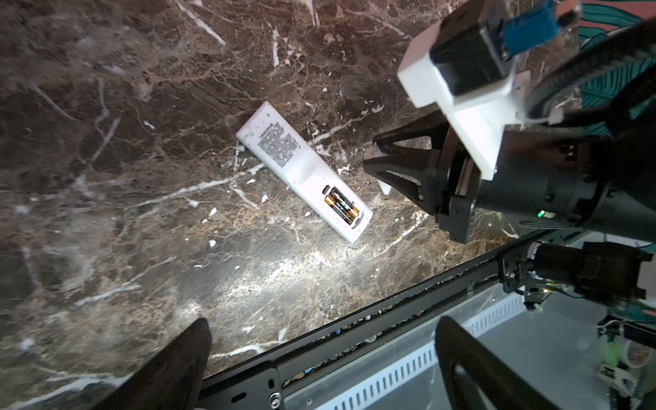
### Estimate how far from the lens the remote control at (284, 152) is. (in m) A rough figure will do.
Around 0.25 m.

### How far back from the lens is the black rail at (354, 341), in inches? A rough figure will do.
Looks like 12 in.

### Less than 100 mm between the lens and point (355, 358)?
No

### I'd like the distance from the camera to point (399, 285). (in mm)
Maybe 339 mm.

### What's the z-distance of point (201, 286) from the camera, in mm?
241 mm, roughly.

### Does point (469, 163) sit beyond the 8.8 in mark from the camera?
No

